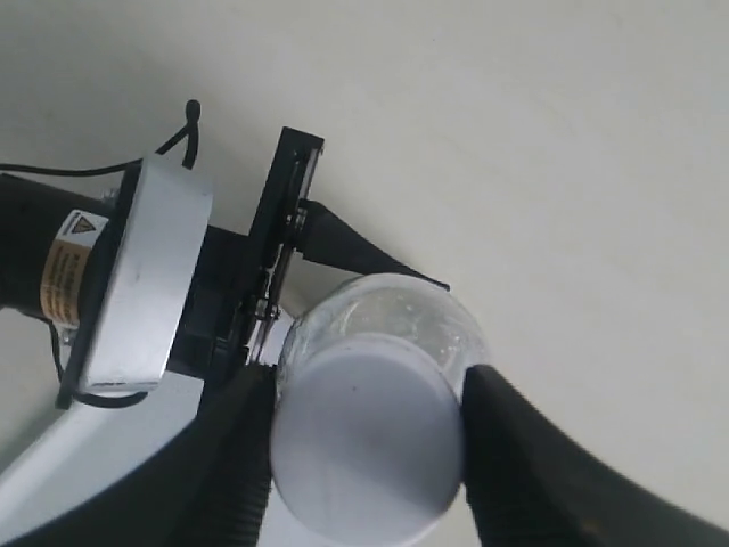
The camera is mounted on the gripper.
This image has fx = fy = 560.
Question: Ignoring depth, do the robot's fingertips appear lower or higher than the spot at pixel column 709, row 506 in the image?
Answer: higher

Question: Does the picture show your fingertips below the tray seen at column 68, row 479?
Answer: no

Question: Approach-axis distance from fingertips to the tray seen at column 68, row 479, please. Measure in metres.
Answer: 0.183m

